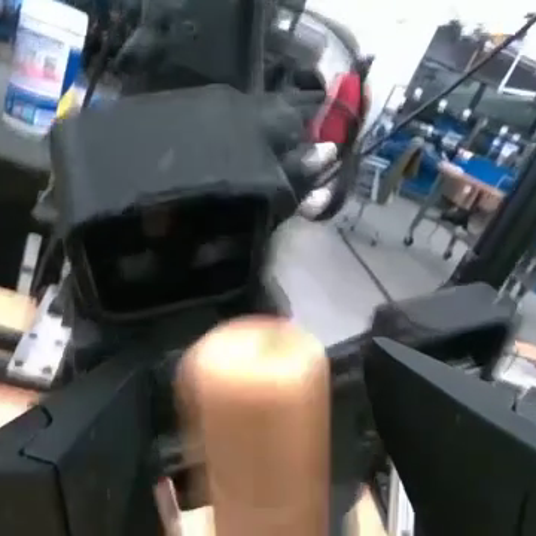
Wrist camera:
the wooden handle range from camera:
8cm
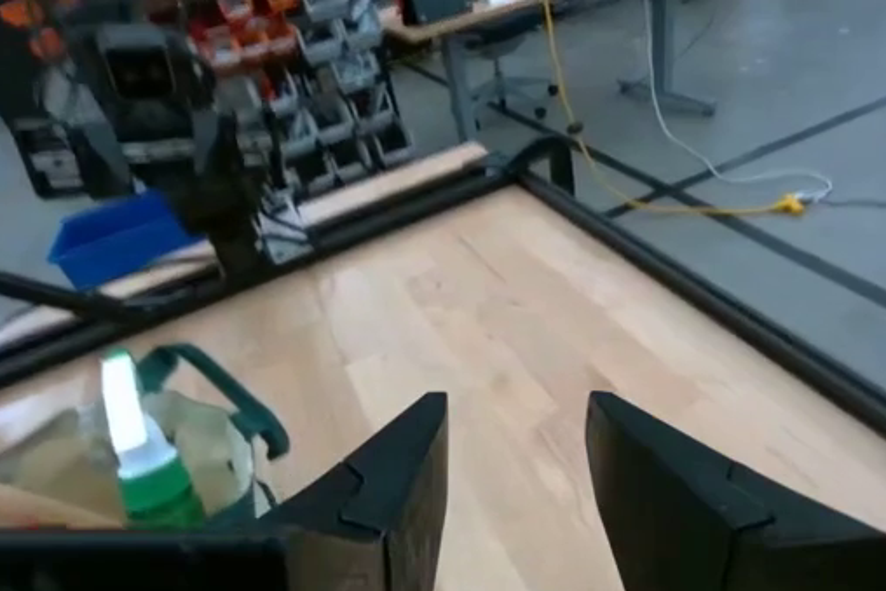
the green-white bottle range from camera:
27cm
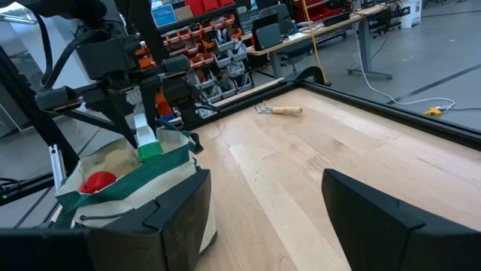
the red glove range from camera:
29cm
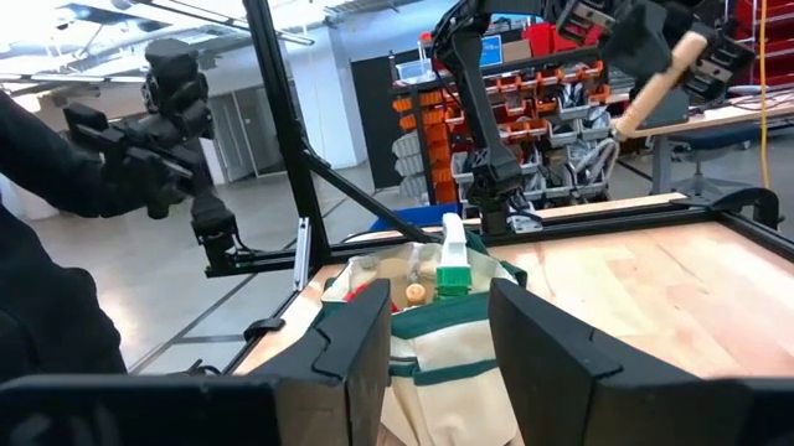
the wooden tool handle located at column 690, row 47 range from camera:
35cm
